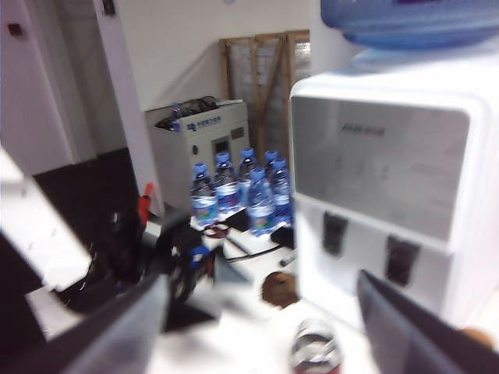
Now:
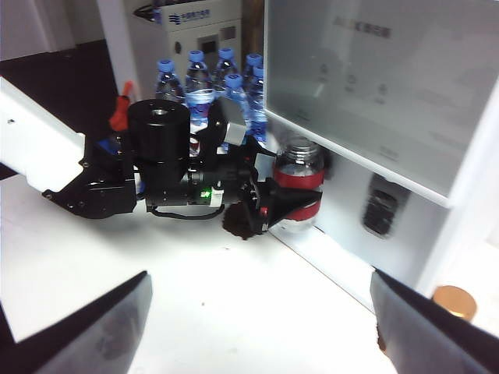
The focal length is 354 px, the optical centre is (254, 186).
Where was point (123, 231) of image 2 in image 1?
hidden
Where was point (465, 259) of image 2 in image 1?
[482, 306]
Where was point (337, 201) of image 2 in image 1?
[363, 263]
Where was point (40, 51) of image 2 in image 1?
[64, 164]
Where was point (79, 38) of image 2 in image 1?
[99, 150]
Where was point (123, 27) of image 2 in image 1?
[145, 137]
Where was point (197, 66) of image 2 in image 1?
[224, 165]
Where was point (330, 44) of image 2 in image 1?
[341, 142]
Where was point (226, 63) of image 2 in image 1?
[248, 159]
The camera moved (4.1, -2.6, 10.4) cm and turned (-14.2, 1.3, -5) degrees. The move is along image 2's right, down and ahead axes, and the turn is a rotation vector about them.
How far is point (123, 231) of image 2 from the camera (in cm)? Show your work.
Same point in image 1: hidden, so can't triangulate
Depth by eye ≈ 58.3 cm
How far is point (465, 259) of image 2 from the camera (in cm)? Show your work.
Same point in image 1: (482, 306)
Lens distortion: small
Without the rotation = (482, 306) rotated by (14.2, -1.3, 5) degrees = (452, 231)
Shift in y = 231 - 259 = -28 px
Pixels from centre = 231 - 186 = 45 px
Depth = (focal length * move down - pixels from centre * move ahead) / shift = (354 * (-2.6) - 45 * 10.4) / (-28) = (-920.4 - 468) / (-28) = -1388.4 / (-28) = 49.6 cm
